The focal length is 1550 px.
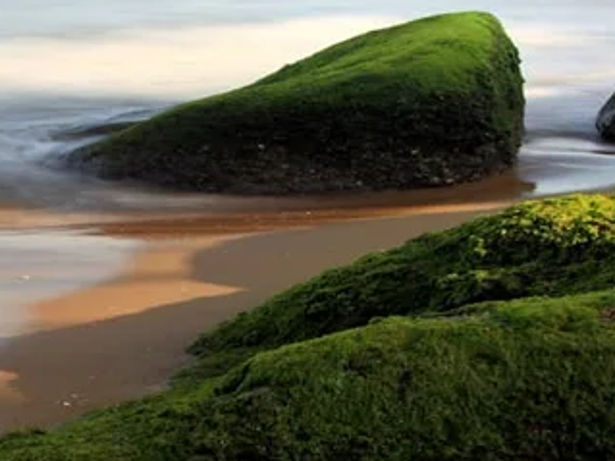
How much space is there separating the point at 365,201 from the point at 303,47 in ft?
60.6

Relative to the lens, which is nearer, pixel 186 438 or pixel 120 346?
pixel 186 438

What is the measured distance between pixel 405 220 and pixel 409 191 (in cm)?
213

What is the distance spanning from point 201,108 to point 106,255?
152 inches

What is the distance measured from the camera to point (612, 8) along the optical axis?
4101 centimetres

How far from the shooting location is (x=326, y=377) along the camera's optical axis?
419 cm

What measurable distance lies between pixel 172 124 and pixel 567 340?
29.2 ft

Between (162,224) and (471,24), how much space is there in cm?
615

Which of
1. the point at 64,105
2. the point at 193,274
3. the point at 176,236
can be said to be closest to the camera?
the point at 193,274

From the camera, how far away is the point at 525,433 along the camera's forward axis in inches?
160

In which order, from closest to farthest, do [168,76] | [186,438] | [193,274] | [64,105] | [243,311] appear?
[186,438], [243,311], [193,274], [64,105], [168,76]

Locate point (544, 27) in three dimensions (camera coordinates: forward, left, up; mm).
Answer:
(34127, -4844, 4233)

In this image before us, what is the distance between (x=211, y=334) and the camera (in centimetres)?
638

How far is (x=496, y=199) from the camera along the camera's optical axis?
12582 millimetres

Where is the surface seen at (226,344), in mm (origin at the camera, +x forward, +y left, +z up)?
(6118, 315, -446)

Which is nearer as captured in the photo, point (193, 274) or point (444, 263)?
point (444, 263)

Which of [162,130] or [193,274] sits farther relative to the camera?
[162,130]

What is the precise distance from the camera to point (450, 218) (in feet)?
36.2

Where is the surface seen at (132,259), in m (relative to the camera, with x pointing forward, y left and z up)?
(9.25, 1.04, -0.17)

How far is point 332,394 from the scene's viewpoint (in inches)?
162

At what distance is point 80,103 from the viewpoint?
19.7 m

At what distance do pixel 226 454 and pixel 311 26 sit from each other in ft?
106

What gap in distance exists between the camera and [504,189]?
43.1 feet
